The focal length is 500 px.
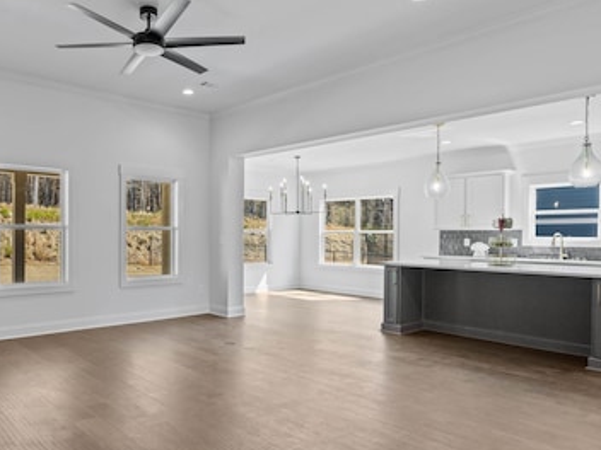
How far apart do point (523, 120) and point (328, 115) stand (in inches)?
110

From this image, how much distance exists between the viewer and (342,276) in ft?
36.9

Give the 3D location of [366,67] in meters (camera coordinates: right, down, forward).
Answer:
(0.66, -1.69, 5.65)

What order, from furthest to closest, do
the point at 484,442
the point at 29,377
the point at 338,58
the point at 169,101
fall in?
the point at 169,101, the point at 338,58, the point at 29,377, the point at 484,442

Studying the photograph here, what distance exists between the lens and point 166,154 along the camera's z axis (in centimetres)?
698

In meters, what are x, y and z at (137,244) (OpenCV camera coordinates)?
(-2.36, 0.28, 6.93)

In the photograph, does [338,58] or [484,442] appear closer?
[484,442]

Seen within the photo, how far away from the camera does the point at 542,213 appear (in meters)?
8.97

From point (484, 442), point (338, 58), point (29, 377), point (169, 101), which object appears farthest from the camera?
point (169, 101)

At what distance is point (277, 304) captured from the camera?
912 centimetres

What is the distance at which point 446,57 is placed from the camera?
506 centimetres

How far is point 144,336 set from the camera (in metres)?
5.69

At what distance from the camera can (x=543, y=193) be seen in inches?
354

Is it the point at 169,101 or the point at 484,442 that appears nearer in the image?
the point at 484,442

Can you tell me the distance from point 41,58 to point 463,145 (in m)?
6.79

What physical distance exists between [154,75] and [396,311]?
13.7 feet

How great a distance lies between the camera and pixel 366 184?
1106cm

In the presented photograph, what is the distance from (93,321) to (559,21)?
5640 millimetres

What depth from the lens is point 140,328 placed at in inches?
243

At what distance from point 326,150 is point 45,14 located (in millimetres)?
5836

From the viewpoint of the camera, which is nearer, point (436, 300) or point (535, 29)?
point (535, 29)

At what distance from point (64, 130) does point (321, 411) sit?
177 inches

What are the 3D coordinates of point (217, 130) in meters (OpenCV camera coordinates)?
(-1.28, -1.44, 7.53)
